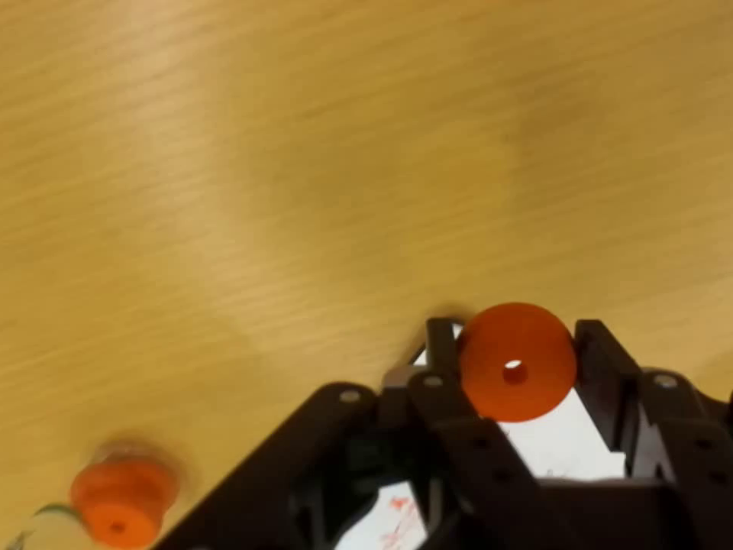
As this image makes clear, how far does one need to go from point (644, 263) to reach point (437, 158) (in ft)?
0.327

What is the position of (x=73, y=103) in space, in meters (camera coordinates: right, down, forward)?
(-0.106, -0.063, 0.215)

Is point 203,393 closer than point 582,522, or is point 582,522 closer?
point 582,522

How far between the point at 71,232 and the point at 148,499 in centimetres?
14.0

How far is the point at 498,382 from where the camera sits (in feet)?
0.523

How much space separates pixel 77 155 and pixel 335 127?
10.0 centimetres

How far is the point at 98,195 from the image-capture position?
23.2 cm

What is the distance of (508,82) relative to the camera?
19.8 cm

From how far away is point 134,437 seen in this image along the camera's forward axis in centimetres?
29.7

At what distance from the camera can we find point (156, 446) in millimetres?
299

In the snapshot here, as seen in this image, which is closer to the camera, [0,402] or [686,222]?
[686,222]

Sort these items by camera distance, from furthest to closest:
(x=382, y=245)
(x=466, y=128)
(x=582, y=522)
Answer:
1. (x=382, y=245)
2. (x=466, y=128)
3. (x=582, y=522)

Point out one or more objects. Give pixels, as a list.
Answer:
- orange ring (534,351)

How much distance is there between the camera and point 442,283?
241 millimetres

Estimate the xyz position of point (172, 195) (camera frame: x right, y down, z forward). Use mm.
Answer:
(-76, -31, 230)

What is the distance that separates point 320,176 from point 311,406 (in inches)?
4.85

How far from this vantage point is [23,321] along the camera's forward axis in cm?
26.5

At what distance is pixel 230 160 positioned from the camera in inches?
8.68
